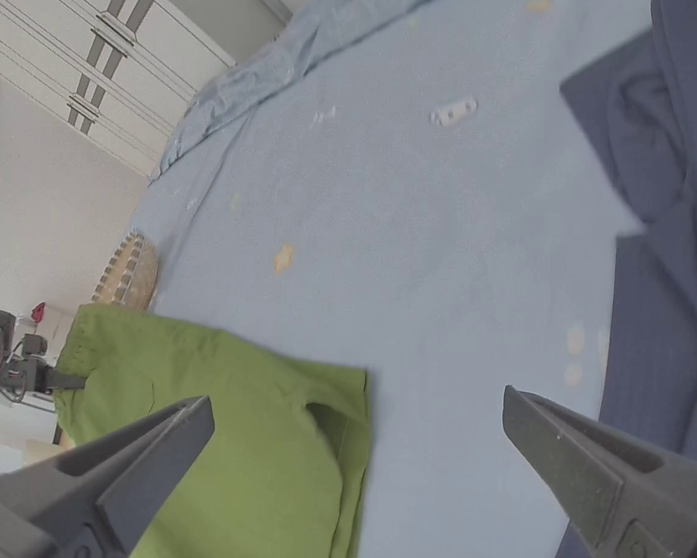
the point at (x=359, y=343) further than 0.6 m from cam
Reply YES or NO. NO
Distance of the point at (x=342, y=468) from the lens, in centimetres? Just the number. 20.1
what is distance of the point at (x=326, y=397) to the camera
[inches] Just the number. 8.5
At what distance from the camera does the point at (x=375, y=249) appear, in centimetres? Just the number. 26.9
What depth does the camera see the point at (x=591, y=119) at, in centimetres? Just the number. 18.0
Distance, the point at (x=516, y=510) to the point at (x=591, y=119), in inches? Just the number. 10.4
